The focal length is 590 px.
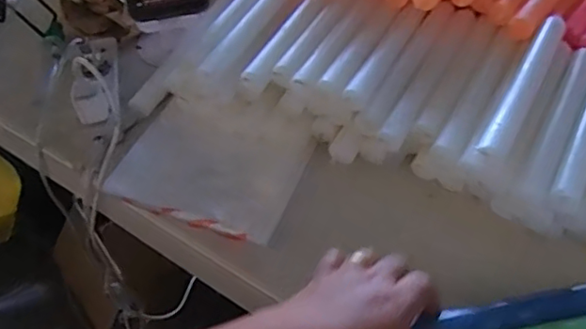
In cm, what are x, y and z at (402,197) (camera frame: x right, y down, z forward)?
(9.0, 2.7, 49.1)

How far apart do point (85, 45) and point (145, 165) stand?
5.56 inches

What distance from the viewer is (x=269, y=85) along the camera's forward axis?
1.744 feet

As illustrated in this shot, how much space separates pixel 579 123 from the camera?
48.3 cm

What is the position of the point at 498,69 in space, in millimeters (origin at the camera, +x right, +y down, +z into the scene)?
(184, -86, 529)

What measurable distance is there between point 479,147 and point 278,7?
268mm

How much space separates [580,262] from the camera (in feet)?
1.47

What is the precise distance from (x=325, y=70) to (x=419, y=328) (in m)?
0.23

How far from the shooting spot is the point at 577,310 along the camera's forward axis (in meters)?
0.41

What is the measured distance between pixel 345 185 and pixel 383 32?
16.4cm

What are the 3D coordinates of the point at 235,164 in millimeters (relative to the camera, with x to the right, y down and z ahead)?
(-52, 0, 522)

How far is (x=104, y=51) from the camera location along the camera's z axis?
0.62 metres

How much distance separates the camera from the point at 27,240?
1321 millimetres

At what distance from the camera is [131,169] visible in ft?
1.70

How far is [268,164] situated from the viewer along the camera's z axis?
515mm

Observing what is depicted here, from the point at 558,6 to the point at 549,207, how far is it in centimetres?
23.9

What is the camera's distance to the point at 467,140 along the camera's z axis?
18.48 inches

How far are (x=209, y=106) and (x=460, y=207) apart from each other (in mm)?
243
